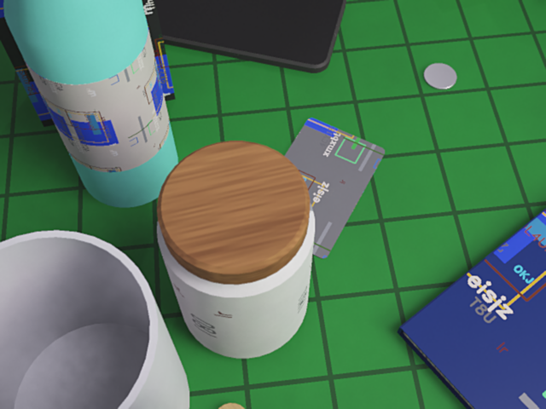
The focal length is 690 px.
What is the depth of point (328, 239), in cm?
40.2
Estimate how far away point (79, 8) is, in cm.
28.4
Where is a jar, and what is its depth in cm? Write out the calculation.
Location: (238, 245)
Endpoints: (160, 249), (312, 249)
Span in pixels = 312 - 160 = 152 px
True span: about 6.5 cm
Distance from the camera = focal length * true span / span in pixels = 690 * 6.5 / 152 = 29.5 cm
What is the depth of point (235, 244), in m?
0.278
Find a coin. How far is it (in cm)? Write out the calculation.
Location: (439, 77)
Endpoints: (424, 76), (455, 76)
Span in pixels = 455 - 424 = 31 px
True span: about 2.1 cm
Distance from the camera = focal length * true span / span in pixels = 690 * 2.1 / 31 = 46.7 cm
